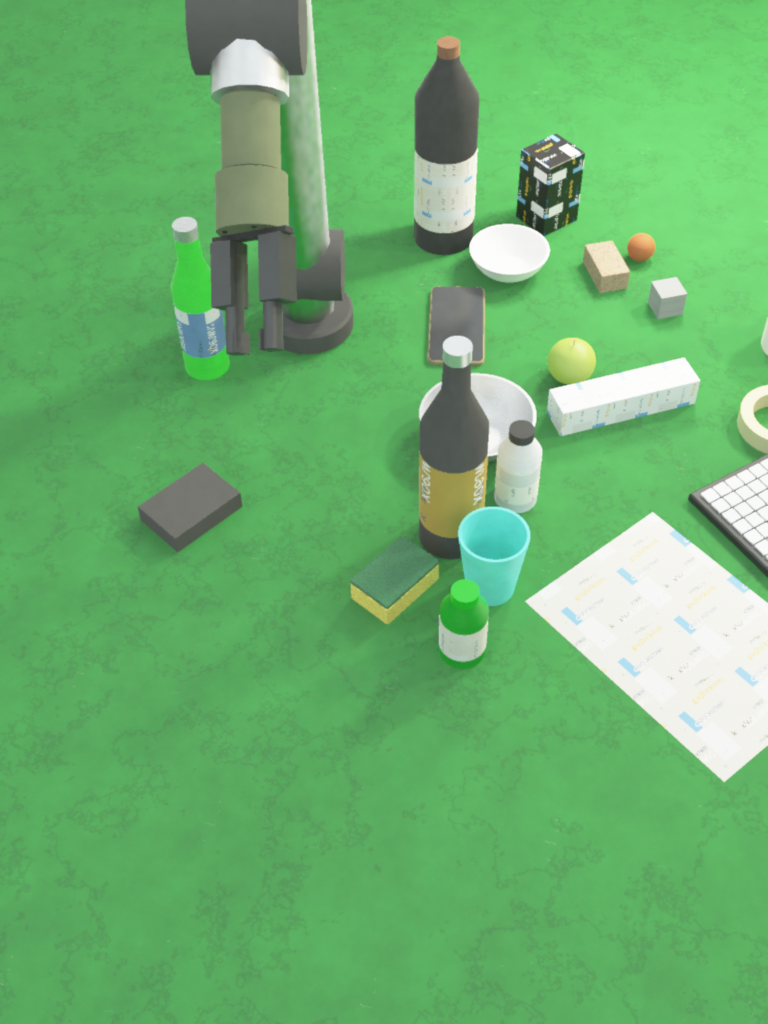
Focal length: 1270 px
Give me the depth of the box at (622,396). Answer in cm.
160 centimeters or so.
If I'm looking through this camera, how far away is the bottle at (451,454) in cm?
Somewhere near 135 centimeters.
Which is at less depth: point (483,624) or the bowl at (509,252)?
It looks like point (483,624) is nearer.
